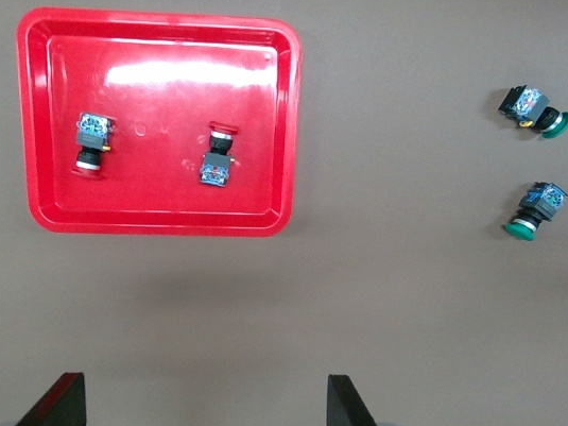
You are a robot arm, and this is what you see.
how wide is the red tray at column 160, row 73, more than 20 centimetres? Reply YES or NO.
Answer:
YES
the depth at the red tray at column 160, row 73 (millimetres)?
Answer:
513 millimetres
